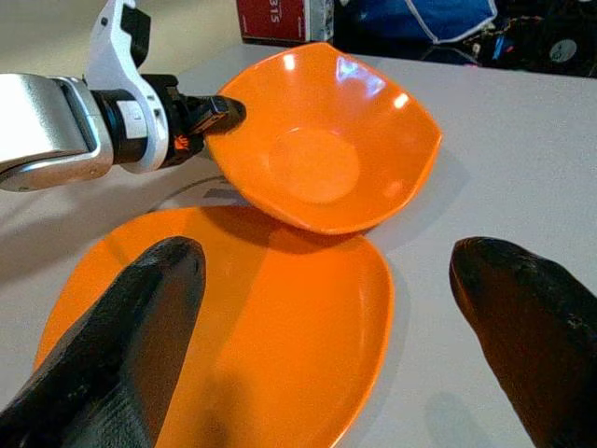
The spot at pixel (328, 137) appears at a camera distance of 35.5 cm.
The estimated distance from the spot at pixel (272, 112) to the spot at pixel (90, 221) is 19.1 cm.
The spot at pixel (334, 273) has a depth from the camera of 26.2 cm.
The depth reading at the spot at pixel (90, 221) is 33.8 cm.
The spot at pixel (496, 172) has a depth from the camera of 35.3 cm.
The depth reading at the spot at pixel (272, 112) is 34.1 cm.
